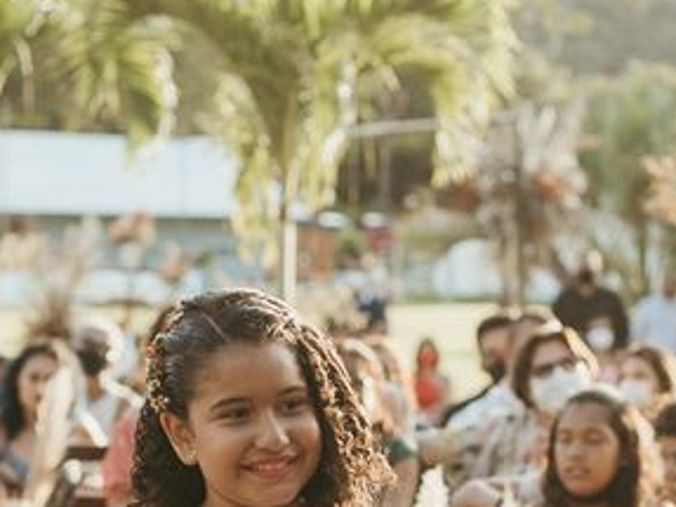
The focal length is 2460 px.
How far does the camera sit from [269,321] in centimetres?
331

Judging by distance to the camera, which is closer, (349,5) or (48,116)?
(349,5)

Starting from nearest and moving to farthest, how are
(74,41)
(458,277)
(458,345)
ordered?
1. (74,41)
2. (458,345)
3. (458,277)

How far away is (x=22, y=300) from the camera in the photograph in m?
21.5

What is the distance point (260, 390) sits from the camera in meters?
3.25

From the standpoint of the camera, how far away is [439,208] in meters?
53.7

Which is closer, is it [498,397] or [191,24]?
[498,397]

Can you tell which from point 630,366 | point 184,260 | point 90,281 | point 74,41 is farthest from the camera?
point 184,260

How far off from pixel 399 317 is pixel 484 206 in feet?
54.1

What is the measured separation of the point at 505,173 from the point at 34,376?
908 inches

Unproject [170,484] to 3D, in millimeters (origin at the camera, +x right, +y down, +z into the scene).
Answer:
(-233, 321, 3418)

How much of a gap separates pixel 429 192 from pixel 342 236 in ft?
14.4

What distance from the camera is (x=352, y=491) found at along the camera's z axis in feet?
10.9

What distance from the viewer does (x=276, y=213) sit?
16.1 metres

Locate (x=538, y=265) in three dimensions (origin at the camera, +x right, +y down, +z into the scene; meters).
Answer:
(2.79, 0.16, 34.37)

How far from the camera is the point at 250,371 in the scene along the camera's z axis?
325cm

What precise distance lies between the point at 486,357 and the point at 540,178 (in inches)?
829

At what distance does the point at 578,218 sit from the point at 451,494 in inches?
1048

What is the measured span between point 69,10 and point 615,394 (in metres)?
11.7

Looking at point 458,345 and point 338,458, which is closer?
point 338,458

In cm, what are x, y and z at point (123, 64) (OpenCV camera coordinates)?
(-158, -139, 1812)

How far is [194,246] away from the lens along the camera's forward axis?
200 feet

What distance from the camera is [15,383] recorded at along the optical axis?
10.5m
